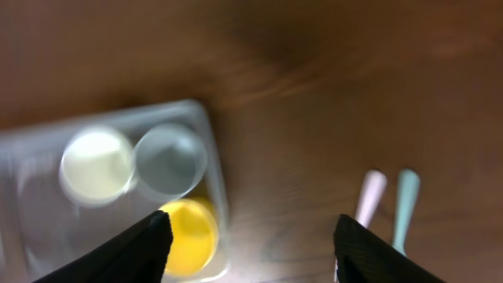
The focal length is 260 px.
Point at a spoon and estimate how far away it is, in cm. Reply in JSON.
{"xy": [374, 181], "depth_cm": 34.7}
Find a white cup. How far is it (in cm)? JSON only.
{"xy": [170, 150], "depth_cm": 30.0}
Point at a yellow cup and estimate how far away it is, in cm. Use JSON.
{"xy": [194, 228], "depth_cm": 33.0}
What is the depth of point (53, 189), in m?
0.36
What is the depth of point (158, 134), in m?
0.29
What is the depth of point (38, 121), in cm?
36.6
